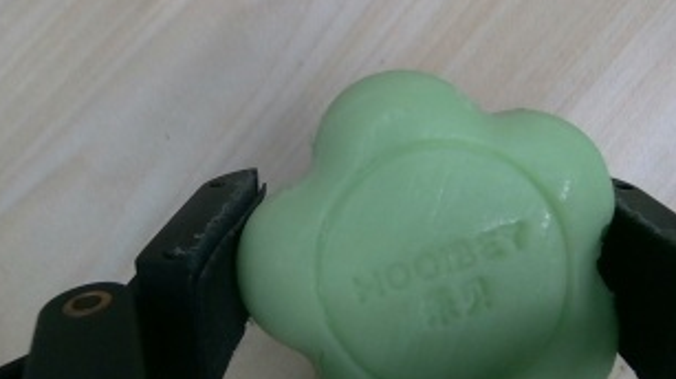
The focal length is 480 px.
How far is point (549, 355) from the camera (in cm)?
7.6
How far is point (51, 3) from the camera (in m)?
0.150
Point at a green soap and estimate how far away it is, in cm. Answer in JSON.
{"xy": [419, 276], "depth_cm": 7.3}
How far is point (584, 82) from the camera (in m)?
0.152
